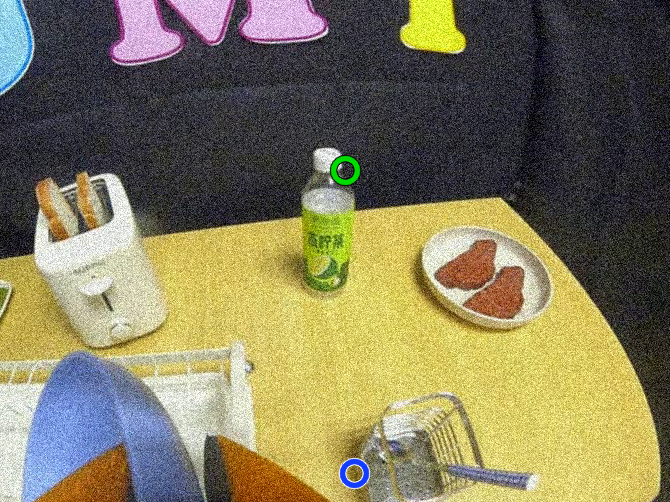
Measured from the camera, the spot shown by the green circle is 75.5 centimeters away.
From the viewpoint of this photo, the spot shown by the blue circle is 34.4 centimeters away.
